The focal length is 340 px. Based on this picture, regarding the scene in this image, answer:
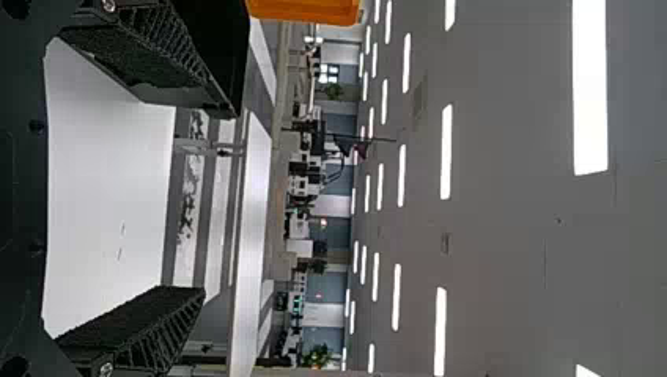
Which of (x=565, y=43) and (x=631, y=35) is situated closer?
(x=631, y=35)

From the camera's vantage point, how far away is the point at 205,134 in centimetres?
297.1

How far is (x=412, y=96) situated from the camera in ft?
21.834

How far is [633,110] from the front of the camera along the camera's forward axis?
6.066 ft

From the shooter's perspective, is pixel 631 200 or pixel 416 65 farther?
pixel 416 65

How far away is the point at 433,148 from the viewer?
5243 millimetres

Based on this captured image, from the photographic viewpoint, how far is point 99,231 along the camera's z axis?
17.36 inches

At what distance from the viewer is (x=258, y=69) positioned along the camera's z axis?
5128 mm

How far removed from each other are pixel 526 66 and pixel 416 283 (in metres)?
3.791

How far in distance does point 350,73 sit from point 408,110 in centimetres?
570.1

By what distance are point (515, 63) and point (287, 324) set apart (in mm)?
10763

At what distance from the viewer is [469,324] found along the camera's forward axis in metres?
3.590

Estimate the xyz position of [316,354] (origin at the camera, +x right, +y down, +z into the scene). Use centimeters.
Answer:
(-54.9, 553.7, 1121.3)

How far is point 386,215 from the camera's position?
27.393ft

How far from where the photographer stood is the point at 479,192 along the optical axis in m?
3.639

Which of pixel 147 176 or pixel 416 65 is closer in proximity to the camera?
pixel 147 176

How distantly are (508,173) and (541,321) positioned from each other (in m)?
1.268

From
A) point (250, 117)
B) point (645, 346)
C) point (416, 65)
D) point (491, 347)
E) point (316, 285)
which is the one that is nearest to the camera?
point (250, 117)

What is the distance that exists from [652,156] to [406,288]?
481.5 centimetres

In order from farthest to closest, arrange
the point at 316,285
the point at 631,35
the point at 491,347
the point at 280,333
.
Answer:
the point at 316,285 > the point at 280,333 > the point at 491,347 > the point at 631,35

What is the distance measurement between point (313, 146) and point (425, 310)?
645.0 cm

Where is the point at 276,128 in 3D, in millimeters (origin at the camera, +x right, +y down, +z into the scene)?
(-1137, -1168, 6752)

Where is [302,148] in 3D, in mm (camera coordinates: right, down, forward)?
(-870, -1091, 9670)
